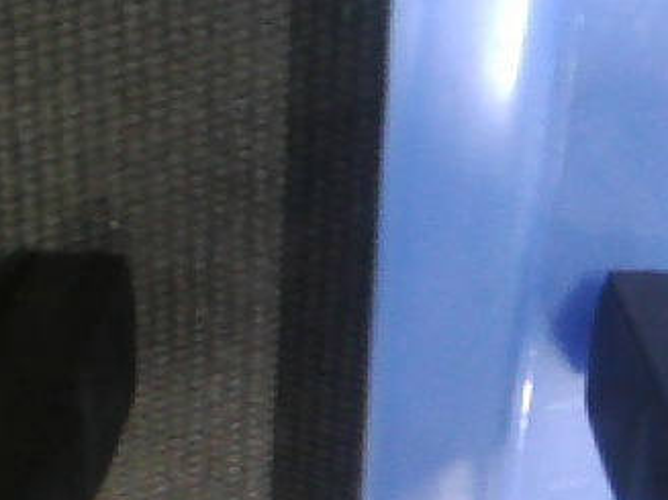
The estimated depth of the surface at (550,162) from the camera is 12.1 centimetres.
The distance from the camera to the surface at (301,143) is 12.4 centimetres.
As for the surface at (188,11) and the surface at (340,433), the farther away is the surface at (340,433).
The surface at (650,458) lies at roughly 9.5 centimetres from the camera.
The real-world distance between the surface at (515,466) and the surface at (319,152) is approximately 5.0 centimetres.
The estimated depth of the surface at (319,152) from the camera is 12.4 centimetres.
